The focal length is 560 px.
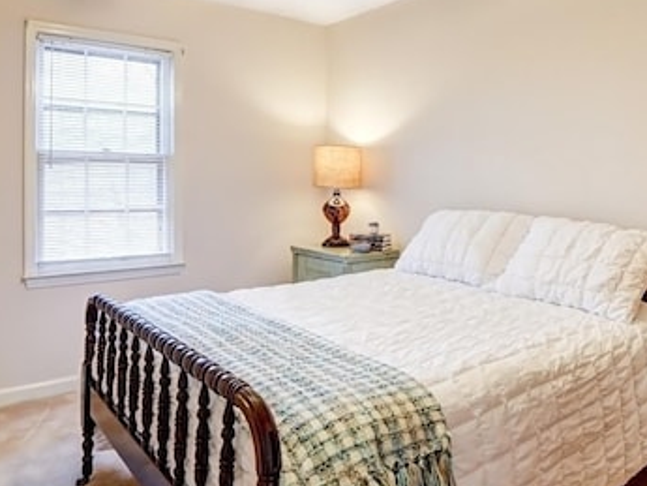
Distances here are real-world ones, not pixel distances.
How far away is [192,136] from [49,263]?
3.77 ft

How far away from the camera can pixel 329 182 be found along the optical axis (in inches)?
153

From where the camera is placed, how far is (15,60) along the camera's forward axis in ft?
9.77

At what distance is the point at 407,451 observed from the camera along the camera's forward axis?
1.38m

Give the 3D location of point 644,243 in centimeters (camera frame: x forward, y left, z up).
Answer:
(230, -132, 1)

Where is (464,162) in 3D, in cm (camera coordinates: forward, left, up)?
(326, -84, 49)

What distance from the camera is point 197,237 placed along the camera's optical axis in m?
3.73

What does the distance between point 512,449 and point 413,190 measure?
2185mm

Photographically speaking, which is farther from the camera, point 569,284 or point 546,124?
point 546,124

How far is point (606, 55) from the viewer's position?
253cm

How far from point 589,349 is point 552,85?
4.80 ft

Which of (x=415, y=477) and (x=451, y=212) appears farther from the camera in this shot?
(x=451, y=212)

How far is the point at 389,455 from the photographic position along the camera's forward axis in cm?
135

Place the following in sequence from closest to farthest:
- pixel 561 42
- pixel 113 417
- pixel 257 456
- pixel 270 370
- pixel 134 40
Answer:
pixel 257 456, pixel 270 370, pixel 113 417, pixel 561 42, pixel 134 40

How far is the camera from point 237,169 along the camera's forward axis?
384 cm

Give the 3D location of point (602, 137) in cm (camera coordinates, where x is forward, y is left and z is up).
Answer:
(259, -133, 50)

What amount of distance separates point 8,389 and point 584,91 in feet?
11.1

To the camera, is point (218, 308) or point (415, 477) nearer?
point (415, 477)

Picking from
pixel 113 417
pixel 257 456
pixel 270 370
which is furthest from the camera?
pixel 113 417

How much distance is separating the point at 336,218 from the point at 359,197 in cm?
26

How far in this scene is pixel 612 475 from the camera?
6.37 ft

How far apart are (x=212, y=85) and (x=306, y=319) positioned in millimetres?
2138

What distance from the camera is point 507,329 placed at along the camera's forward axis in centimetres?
203
